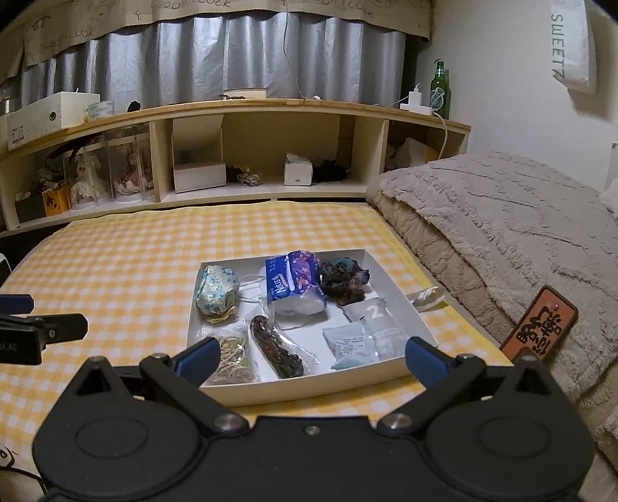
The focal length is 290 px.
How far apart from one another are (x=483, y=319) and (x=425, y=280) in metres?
0.158

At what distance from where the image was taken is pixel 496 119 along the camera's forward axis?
0.725 metres

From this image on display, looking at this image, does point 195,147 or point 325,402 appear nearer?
point 325,402

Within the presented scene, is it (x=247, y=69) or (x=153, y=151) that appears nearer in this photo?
(x=153, y=151)

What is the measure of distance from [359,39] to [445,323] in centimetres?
108.7

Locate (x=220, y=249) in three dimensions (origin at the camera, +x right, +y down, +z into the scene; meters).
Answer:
(-0.213, -0.040, 0.620)

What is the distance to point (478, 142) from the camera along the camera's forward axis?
0.840m

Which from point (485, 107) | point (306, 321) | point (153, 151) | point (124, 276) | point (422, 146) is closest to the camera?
point (306, 321)

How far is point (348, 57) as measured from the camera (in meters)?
0.917

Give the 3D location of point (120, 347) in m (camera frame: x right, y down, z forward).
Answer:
(-0.309, 0.126, 0.367)

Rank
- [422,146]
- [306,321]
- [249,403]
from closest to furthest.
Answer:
[249,403]
[306,321]
[422,146]

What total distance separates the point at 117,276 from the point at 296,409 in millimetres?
462

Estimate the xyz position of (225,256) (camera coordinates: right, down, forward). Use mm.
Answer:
(-193, -23, 600)

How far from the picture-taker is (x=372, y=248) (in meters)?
0.666

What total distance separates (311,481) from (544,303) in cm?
44.5

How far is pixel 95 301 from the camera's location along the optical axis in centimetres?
43.3

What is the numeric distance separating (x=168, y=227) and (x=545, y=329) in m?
0.831

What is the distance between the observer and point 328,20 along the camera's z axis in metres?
0.819

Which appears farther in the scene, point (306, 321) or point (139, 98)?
point (139, 98)

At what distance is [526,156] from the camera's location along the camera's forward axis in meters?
0.642

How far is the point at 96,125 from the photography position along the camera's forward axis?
57.4cm

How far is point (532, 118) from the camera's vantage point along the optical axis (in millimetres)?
578

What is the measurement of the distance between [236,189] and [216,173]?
0.089 m
